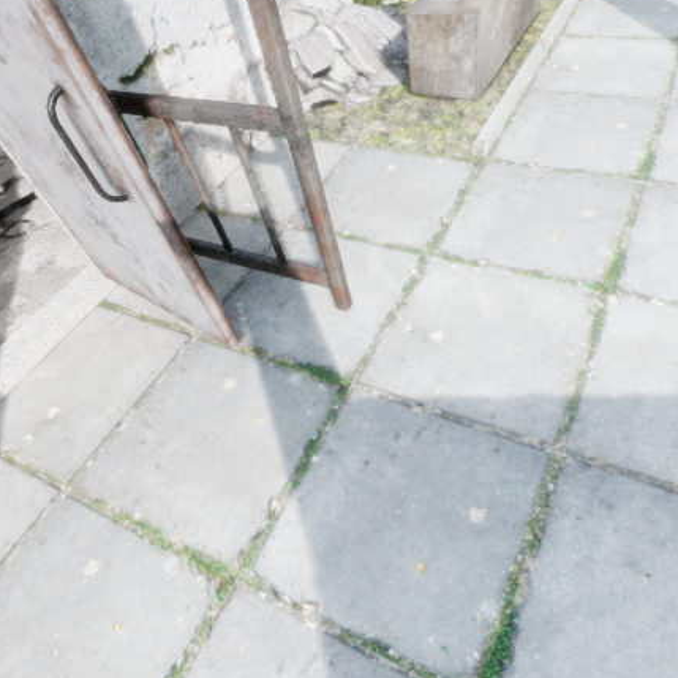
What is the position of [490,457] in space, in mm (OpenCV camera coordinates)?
(655, 512, 2090)

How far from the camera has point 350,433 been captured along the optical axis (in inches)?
90.9

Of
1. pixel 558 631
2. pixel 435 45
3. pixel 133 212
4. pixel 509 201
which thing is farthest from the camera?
pixel 435 45

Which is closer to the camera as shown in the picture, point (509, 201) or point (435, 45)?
point (509, 201)

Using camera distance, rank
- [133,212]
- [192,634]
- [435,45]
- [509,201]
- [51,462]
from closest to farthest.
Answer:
[192,634] < [133,212] < [51,462] < [509,201] < [435,45]

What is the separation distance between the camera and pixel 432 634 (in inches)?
67.3

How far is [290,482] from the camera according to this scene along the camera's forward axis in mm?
2212

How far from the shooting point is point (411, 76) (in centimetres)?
416

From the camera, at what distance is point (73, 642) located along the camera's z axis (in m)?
1.96

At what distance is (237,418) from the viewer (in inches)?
98.4

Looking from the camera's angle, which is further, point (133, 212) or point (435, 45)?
point (435, 45)

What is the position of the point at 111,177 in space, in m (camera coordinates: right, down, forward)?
(-0.87, -0.62, 2.08)

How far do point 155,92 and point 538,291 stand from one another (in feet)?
8.52

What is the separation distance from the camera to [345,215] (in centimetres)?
339

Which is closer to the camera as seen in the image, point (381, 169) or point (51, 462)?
point (51, 462)

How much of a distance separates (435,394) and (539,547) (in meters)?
0.81

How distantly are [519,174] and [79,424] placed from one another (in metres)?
3.01

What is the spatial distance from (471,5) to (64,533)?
4152mm

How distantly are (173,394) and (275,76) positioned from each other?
159 centimetres

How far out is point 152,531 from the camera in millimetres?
2197

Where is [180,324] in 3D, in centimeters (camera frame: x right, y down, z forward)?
(-90, -7, 302)

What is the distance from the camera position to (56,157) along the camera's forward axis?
7.59 feet

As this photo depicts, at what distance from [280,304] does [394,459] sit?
121 cm
